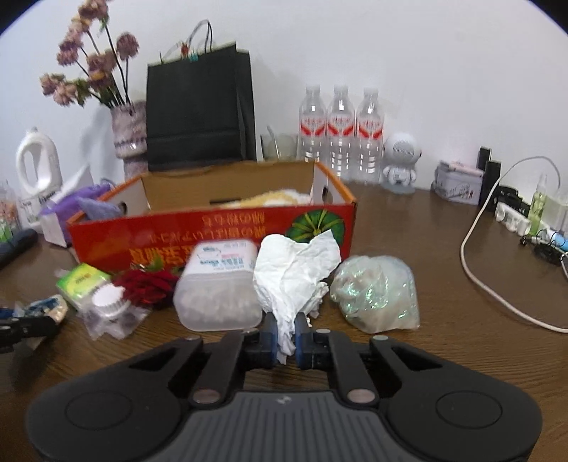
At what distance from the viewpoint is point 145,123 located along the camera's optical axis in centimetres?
55.8

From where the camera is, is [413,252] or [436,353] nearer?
[436,353]

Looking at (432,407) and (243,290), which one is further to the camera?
(243,290)

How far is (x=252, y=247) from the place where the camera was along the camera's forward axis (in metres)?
0.238

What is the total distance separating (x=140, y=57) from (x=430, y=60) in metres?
0.786

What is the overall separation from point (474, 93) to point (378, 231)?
0.482 m

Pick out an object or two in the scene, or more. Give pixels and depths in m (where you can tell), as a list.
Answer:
- clear plastic jar (218, 284)
- power strip (511, 216): 0.372 m
- crumpled white tissue (296, 270): 0.152 m
- shiny plastic bag (375, 293): 0.171 m

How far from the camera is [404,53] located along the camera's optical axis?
0.426 m

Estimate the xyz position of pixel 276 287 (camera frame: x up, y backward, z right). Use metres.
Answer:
(-0.017, -0.141, -0.005)

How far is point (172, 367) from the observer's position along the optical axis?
6.6cm

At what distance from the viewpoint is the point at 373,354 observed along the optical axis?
0.081m

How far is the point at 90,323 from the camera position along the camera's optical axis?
0.189 m

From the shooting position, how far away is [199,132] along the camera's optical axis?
0.516 metres

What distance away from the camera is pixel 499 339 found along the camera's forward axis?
0.560 ft

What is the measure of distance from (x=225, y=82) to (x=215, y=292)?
1.575 feet

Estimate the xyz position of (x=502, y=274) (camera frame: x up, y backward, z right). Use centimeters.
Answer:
(-2.4, -25.5, 27.9)

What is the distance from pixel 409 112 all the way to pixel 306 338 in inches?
23.91

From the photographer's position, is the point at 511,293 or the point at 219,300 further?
the point at 511,293
